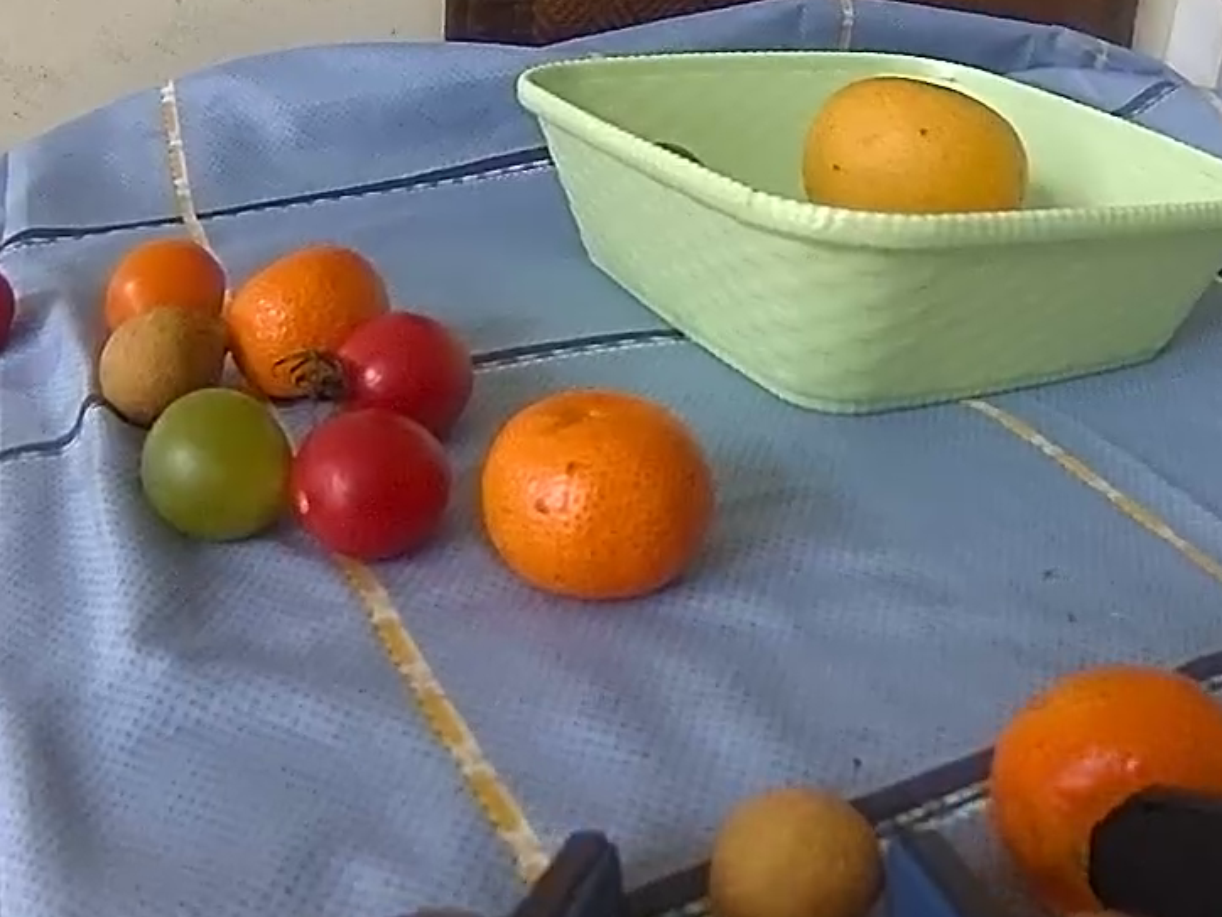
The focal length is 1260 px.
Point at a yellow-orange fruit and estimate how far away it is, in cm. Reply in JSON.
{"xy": [912, 144], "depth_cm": 31.8}
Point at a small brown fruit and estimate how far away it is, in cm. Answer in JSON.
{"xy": [792, 877], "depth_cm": 15.0}
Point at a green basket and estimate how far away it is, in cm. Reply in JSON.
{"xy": [912, 323], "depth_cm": 26.9}
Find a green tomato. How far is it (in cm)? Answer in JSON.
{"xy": [216, 460], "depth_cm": 20.9}
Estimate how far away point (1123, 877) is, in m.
0.144
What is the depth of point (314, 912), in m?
0.155
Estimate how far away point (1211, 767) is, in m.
0.154
